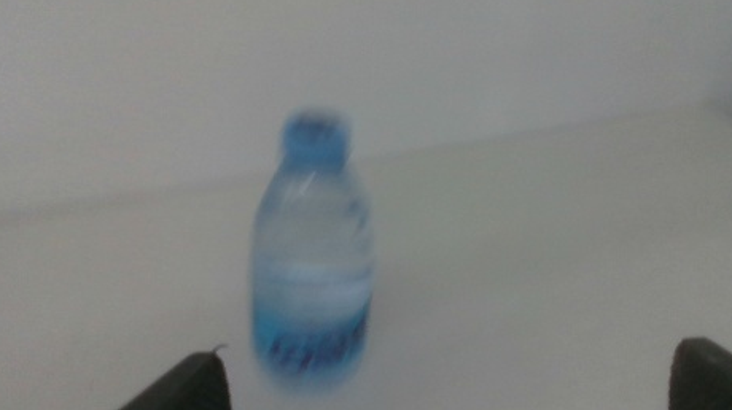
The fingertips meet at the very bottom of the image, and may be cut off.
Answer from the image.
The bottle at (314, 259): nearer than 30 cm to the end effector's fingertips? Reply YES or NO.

YES

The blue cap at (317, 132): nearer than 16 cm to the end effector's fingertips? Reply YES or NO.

NO

